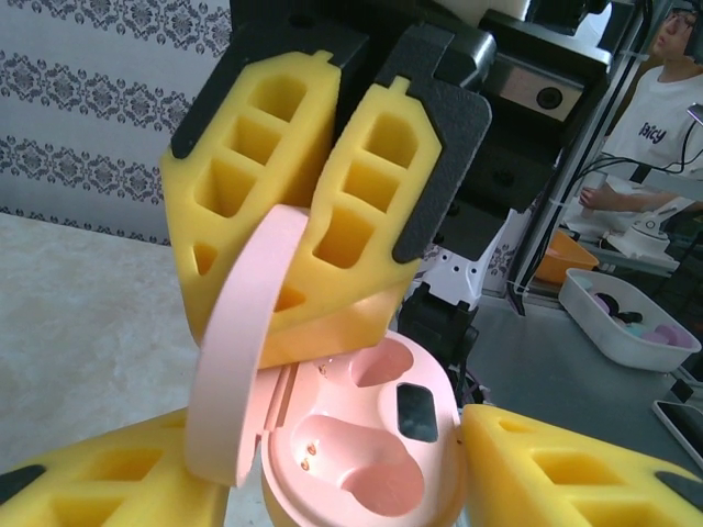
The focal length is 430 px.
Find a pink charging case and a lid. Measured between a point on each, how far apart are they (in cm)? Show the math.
Pink charging case: at (337, 460), depth ≈ 8.2 cm
Lid: at (231, 397), depth ≈ 5.7 cm
Gap in the image plane ≈ 2.4 cm
Depth gap = 8.2 - 5.7 = 2.5 cm
Total distance = sqrt(gap in the image plane^2 + depth gap^2) = sqrt(2.4^2 + 2.5^2) = 3.5 cm
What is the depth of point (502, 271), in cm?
84.0
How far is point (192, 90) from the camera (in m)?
0.69
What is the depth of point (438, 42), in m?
0.09
